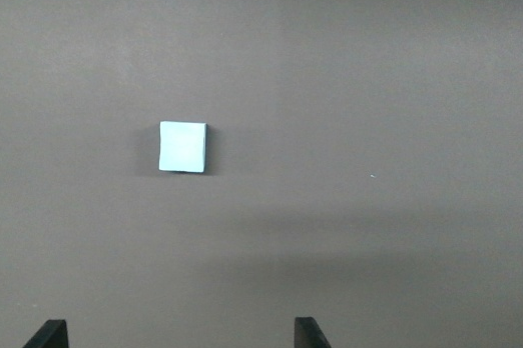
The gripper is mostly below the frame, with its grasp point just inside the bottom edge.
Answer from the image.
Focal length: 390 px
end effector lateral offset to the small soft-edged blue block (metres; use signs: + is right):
-0.023
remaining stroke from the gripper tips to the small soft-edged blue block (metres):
0.355
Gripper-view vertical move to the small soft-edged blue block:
up
